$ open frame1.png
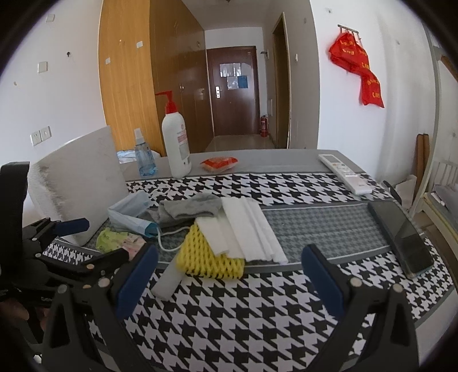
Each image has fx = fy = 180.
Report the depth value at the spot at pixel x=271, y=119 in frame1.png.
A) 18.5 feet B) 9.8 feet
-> B)
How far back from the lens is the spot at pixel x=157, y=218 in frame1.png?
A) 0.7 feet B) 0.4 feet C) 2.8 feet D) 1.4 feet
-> A)
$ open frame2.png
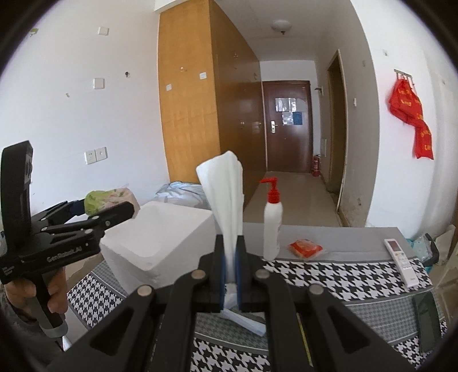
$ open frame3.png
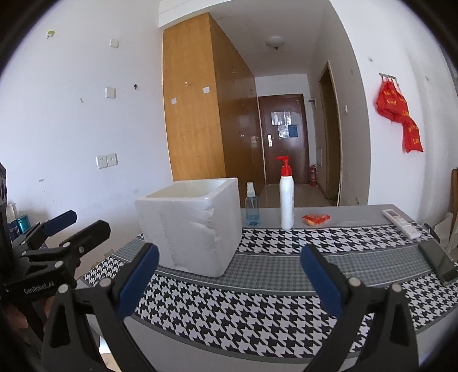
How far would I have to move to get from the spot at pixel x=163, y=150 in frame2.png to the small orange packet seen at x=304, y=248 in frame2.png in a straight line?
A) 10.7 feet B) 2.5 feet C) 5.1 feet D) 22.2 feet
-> C)
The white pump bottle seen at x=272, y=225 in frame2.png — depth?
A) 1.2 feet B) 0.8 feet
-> A)
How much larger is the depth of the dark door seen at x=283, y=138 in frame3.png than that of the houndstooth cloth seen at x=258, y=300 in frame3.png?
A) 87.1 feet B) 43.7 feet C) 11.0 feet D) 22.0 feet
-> C)
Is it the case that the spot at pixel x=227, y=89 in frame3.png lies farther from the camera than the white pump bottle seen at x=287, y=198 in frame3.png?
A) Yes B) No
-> A)
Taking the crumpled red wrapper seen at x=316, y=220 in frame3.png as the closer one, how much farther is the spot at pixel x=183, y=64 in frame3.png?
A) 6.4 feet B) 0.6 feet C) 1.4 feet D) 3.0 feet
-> D)
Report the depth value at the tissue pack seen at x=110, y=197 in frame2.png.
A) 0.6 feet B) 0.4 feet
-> A)
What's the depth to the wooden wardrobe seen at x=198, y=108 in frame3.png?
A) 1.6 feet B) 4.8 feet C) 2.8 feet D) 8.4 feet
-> B)
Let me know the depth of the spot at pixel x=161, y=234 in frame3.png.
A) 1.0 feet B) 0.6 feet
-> A)
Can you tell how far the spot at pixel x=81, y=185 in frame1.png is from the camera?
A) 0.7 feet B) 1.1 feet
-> A)
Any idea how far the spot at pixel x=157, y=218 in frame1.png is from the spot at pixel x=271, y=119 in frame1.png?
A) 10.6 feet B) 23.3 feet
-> A)
